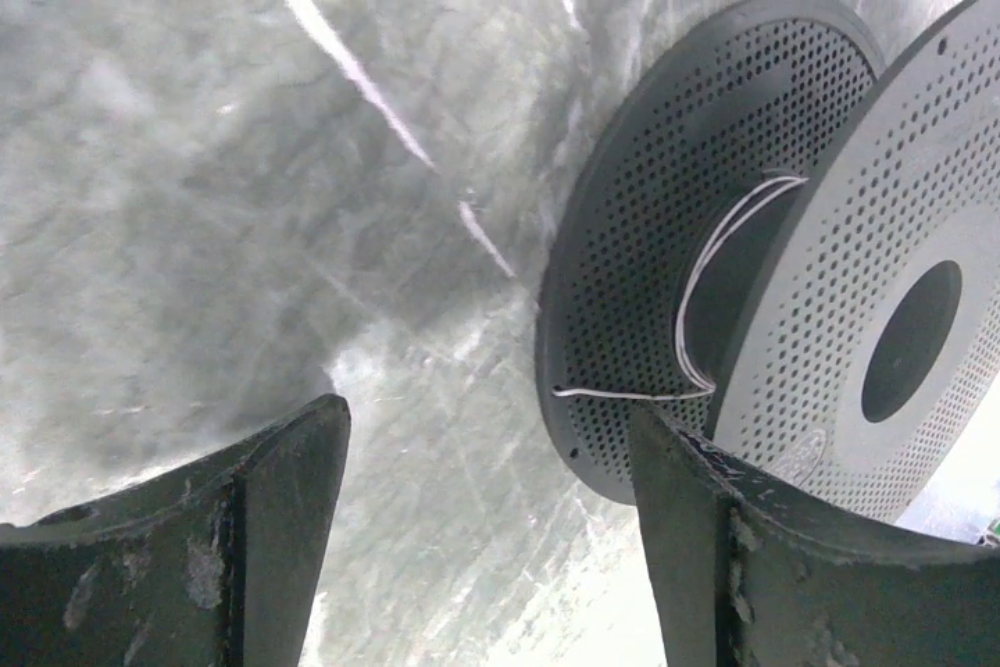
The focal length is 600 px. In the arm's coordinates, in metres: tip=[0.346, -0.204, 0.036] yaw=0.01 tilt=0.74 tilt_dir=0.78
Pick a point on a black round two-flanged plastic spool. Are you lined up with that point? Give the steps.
Black round two-flanged plastic spool: pixel (735, 111)
Spot straight below the gripper: (438, 368)
Offset right in the picture: about 0.109 m
Offset up in the picture: about 0.067 m
Picture right, in the arm's axes = (cos(yaw), sin(yaw)) = (cos(0.01), sin(0.01)) = (1.000, 0.010)
Picture up, in the arm's axes = (-sin(yaw), cos(yaw)) = (-0.010, 1.000)
Move = offset right * picture right + offset up * picture up = 0.109 * (1.000, 0.010) + 0.067 * (-0.010, 1.000) = (0.108, 0.068) m
Goal = tip + move = (0.346, -0.204) + (0.108, 0.068) = (0.454, -0.136) m
Length of the move = sqrt(0.108^2 + 0.068^2) = 0.128 m
Lined up (within 0.02 m)? 0.128 >= 0.02, so no
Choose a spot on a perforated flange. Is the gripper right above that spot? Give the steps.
Perforated flange: pixel (931, 209)
Spot straight below the gripper: (438, 368)
Offset right in the picture: about 0.107 m
Offset up in the picture: about 0.046 m
Picture right, in the arm's axes = (cos(yaw), sin(yaw)) = (cos(0.01), sin(0.01)) = (1.000, 0.010)
Picture up, in the arm's axes = (-sin(yaw), cos(yaw)) = (-0.010, 1.000)
Move = offset right * picture right + offset up * picture up = 0.107 * (1.000, 0.010) + 0.046 * (-0.010, 1.000) = (0.107, 0.047) m
Goal = tip + move = (0.346, -0.204) + (0.107, 0.047) = (0.453, -0.157) m
Length of the move = sqrt(0.107^2 + 0.047^2) = 0.117 m
Lined up (within 0.02 m)? 0.117 >= 0.02, so no
